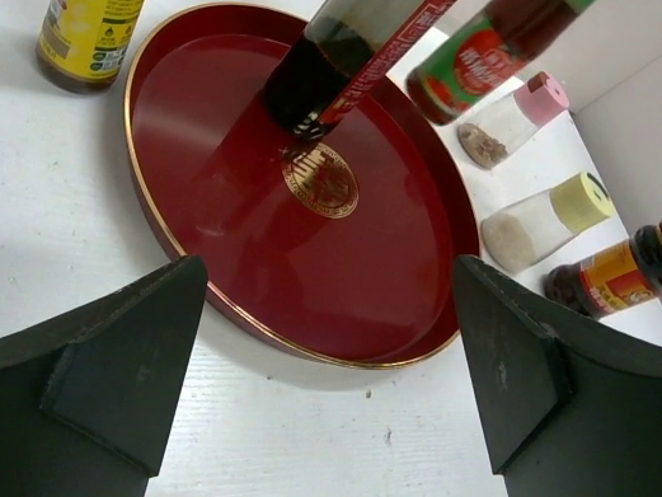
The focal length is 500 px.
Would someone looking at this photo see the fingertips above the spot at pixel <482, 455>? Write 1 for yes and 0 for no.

1

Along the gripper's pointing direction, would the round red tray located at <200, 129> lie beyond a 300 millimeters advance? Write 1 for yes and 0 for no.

0

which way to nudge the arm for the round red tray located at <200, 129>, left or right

left

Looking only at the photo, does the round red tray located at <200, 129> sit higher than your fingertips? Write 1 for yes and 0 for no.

1

